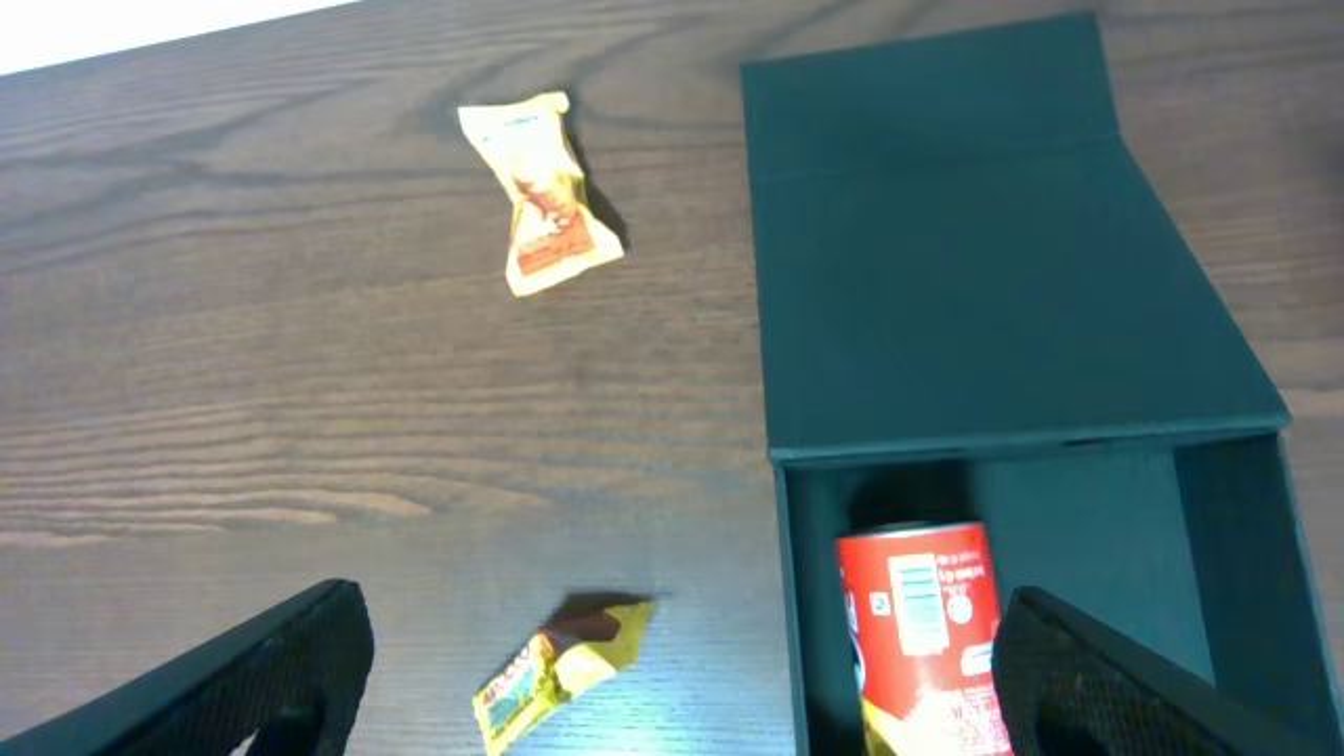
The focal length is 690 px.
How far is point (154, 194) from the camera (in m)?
0.465
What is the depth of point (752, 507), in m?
0.365
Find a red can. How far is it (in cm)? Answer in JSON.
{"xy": [916, 568], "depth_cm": 28.0}
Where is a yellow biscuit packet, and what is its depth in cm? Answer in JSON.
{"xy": [561, 242], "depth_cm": 37.8}
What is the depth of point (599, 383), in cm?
39.0
